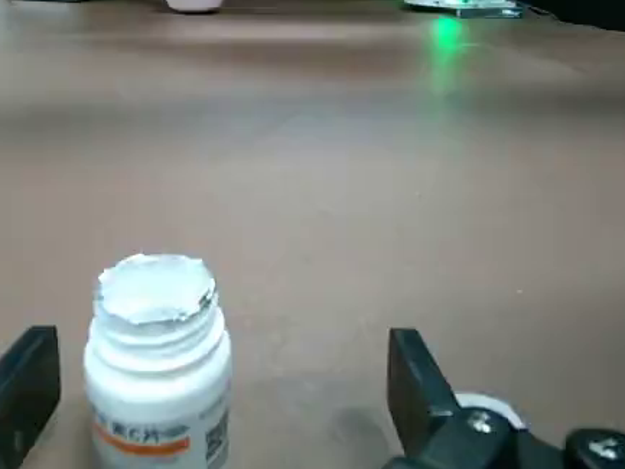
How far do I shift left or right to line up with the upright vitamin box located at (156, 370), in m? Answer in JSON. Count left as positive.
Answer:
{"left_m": 0.012}
